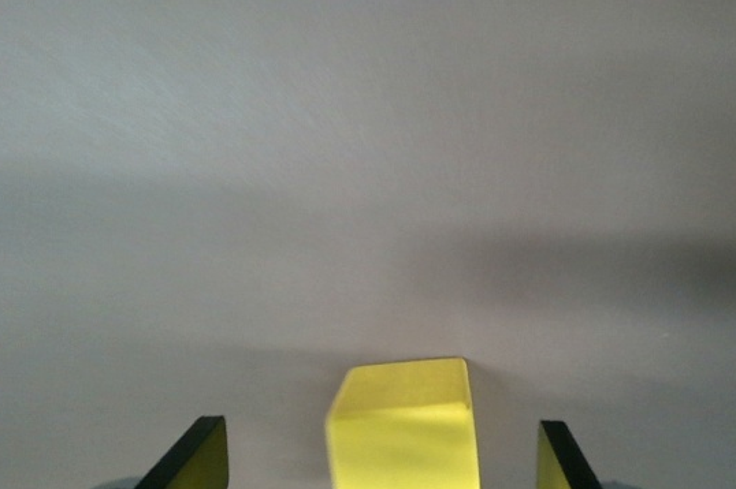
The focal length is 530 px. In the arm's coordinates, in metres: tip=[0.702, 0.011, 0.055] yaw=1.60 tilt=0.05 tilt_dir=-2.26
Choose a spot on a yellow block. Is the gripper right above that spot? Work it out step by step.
Yellow block: at (402, 471)
Going straight down, the gripper lands at: (392, 409)
Error right in the picture ≈ 0.003 m
Error up in the picture ≈ -0.021 m
Picture right, in the arm's axes = (cos(yaw), sin(yaw)) = (cos(1.60), sin(1.60)) = (-0.029, 1.000)
Picture up, in the arm's axes = (-sin(yaw), cos(yaw)) = (-1.000, -0.029)
Move = error right · picture right + error up · picture up = 0.003 · (-0.029, 1.000) + (-0.021) · (-1.000, -0.029) = (0.021, 0.004) m
Target = tip + move = (0.702, 0.011) + (0.021, 0.004) = (0.723, 0.015) m
Length of the move = √(0.021² + 0.004²) = 0.021 m
Lined up (within 0.02 m)? 0.021 ≥ 0.02, so no
